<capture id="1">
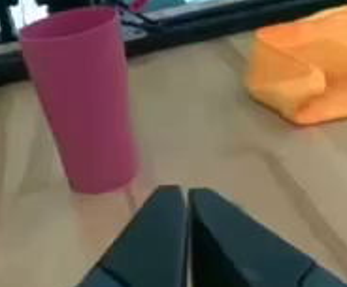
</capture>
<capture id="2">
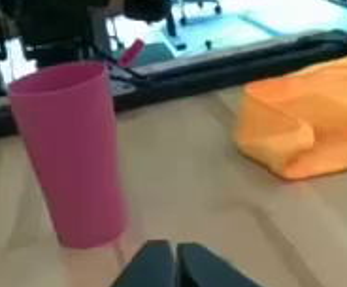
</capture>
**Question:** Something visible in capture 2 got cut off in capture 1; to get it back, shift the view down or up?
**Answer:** up

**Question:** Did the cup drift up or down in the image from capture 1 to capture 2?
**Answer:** down

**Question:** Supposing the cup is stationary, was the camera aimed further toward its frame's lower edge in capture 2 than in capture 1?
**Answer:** no

